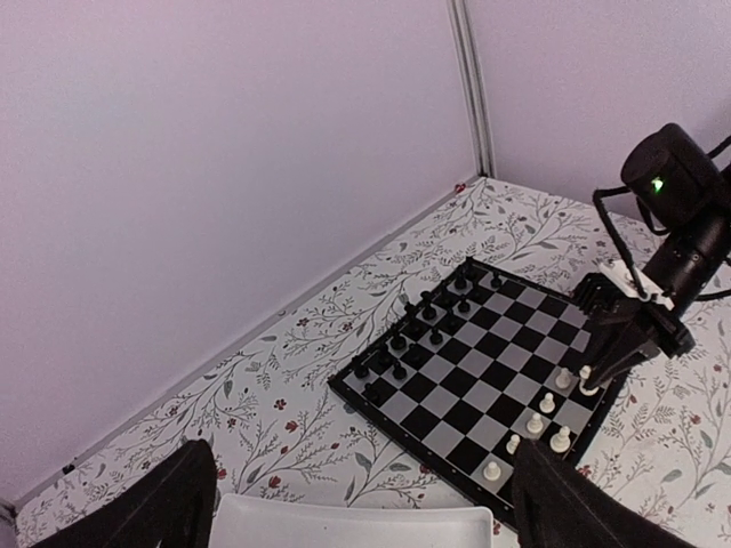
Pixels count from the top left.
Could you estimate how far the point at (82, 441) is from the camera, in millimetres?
468 mm

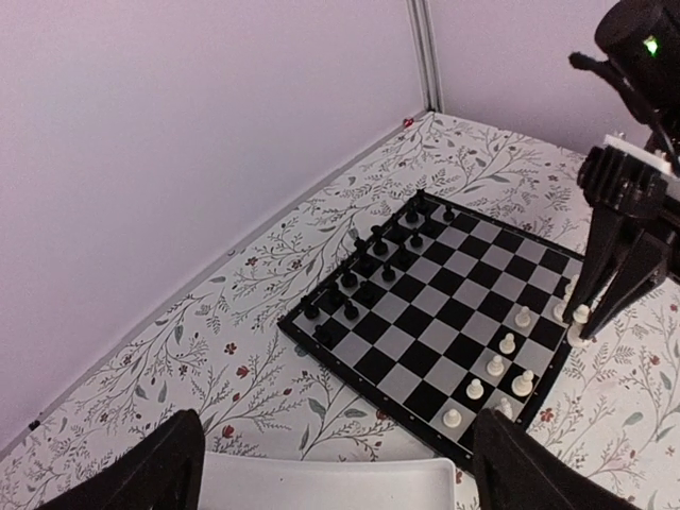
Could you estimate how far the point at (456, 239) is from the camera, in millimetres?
432 mm

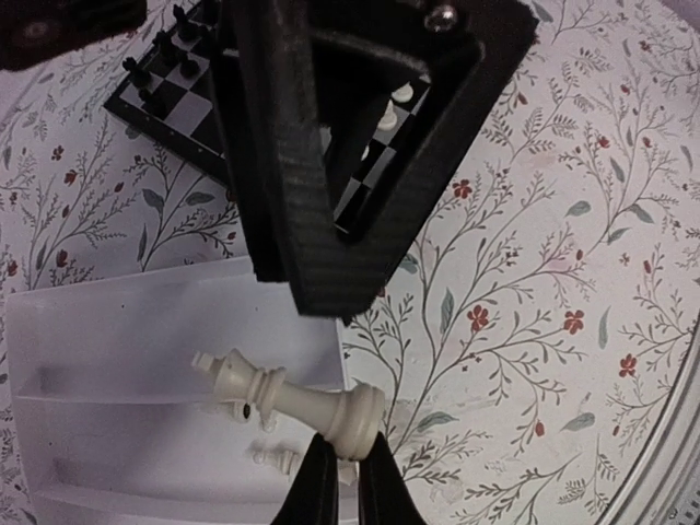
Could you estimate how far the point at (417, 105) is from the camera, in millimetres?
242 mm

